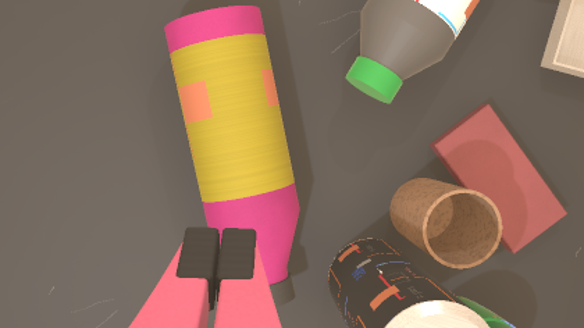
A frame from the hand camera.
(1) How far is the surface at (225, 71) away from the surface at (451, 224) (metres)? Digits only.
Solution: 0.173
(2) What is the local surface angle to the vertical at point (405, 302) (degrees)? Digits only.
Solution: 1
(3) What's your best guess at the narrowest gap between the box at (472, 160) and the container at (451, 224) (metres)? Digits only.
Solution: 0.007
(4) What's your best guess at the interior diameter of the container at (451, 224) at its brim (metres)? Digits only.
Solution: 0.038
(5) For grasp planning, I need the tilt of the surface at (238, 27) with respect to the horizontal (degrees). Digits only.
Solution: 29
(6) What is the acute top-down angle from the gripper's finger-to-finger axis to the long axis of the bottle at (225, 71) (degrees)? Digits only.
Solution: 77
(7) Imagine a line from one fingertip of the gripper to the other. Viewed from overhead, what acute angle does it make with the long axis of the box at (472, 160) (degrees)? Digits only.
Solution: 51
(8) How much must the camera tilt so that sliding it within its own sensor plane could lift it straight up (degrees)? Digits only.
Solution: 84
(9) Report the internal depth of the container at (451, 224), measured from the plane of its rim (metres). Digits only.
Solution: 0.063
